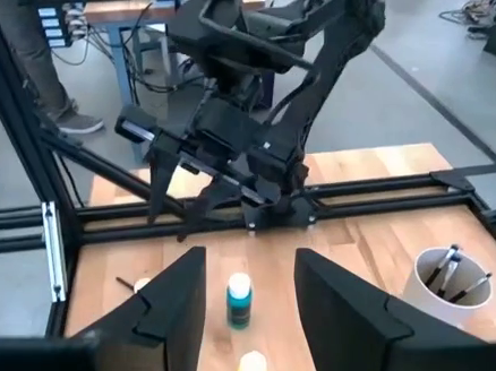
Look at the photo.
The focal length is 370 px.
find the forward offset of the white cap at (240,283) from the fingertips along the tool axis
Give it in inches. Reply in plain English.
Around 12.0 inches to go.
